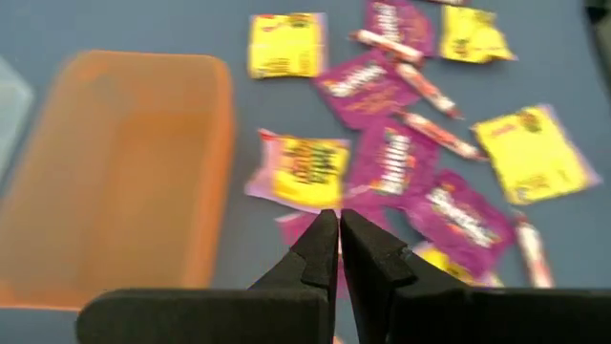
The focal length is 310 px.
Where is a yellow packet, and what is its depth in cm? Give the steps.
Location: (541, 166)
Edge pixels: (516, 113), (557, 195)
Size in the image = sqrt((557 - 516)^2 + (195 - 113)^2) = 92 px
Actual size: about 8.1 cm
Depth = focal length * actual size / size in the image = 310 * 8.1 / 92 = 27.3 cm
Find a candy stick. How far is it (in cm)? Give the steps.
Location: (423, 125)
Edge pixels: (397, 111), (484, 161)
Size in the image = sqrt((484 - 397)^2 + (161 - 111)^2) = 100 px
Actual size: about 9.1 cm
Depth = focal length * actual size / size in the image = 310 * 9.1 / 100 = 28.2 cm
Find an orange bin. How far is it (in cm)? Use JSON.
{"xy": [111, 214], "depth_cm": 25.7}
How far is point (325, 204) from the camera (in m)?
0.255
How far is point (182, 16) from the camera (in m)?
0.342
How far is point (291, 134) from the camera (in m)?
0.289
